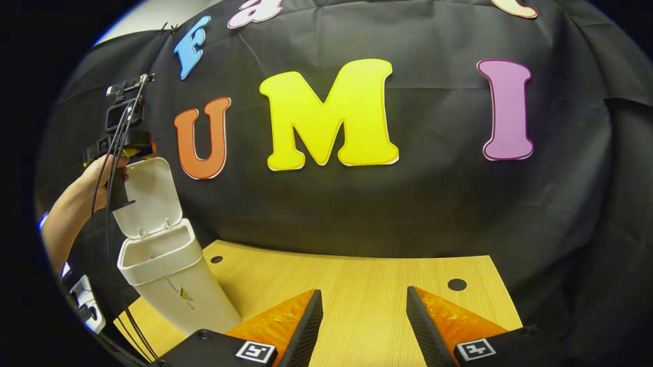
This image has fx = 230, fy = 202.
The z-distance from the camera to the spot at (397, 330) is 36 centimeters.
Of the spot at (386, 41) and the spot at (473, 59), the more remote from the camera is the spot at (386, 41).
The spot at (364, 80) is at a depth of 46 centimeters.
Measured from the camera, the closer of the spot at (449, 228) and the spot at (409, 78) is the spot at (409, 78).
